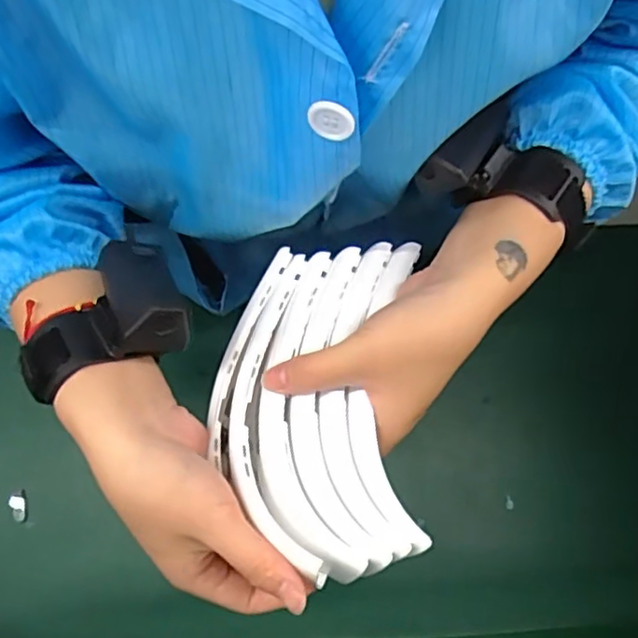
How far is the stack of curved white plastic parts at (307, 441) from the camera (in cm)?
34.5
